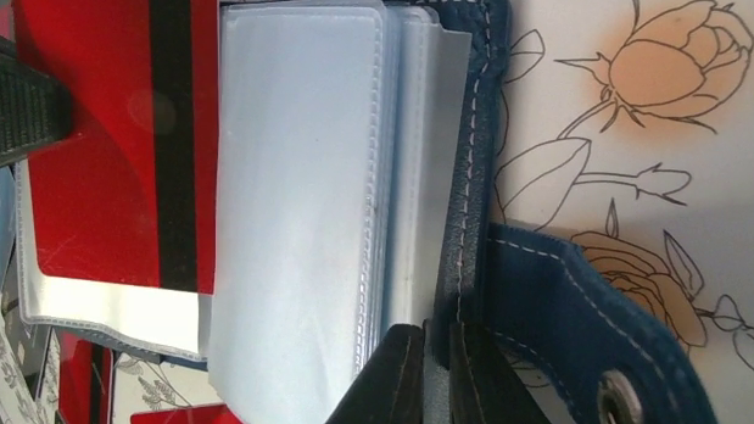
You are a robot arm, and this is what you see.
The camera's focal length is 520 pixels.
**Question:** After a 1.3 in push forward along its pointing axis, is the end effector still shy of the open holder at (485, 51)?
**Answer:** no

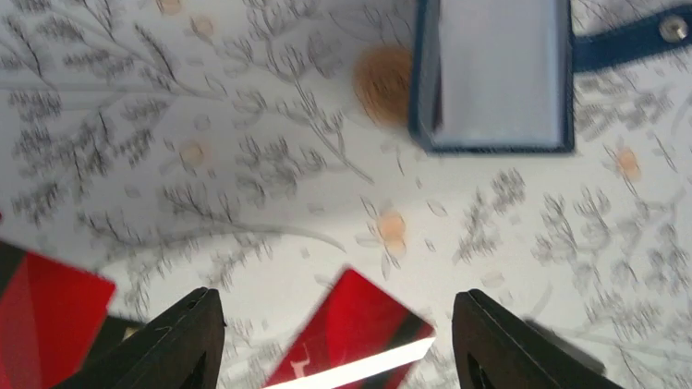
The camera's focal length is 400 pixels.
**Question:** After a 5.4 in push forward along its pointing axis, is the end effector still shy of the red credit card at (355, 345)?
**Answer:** no

